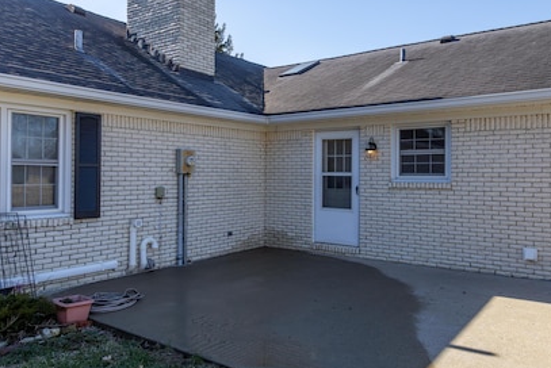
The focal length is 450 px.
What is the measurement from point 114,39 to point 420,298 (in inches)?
294

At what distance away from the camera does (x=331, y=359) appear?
148 inches

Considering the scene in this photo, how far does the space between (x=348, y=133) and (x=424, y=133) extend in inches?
56.5

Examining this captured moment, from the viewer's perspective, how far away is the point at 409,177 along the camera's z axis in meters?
7.72

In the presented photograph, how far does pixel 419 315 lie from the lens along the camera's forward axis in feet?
15.9

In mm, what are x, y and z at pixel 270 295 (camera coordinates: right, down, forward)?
(-58, 1413, 5827)

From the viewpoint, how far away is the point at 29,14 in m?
7.70

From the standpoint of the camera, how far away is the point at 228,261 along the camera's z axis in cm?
804

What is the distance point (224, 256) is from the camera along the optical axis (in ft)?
28.0

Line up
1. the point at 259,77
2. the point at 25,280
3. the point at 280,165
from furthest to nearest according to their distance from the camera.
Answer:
the point at 259,77, the point at 280,165, the point at 25,280

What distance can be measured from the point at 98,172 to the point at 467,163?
5.57m

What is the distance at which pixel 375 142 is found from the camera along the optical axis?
7980 mm

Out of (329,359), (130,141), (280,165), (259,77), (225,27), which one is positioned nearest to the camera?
(329,359)

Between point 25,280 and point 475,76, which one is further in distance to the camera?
point 475,76

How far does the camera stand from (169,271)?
7.33m

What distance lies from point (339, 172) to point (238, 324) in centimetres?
451

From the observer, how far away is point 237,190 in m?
8.98

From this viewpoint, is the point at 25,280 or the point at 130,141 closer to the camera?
the point at 25,280

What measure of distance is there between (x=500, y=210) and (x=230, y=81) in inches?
252

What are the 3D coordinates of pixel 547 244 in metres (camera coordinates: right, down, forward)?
(3.92, 0.86, 6.36)

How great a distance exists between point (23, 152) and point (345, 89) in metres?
5.79

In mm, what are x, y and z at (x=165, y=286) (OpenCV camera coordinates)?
(-1491, 1394, 6361)
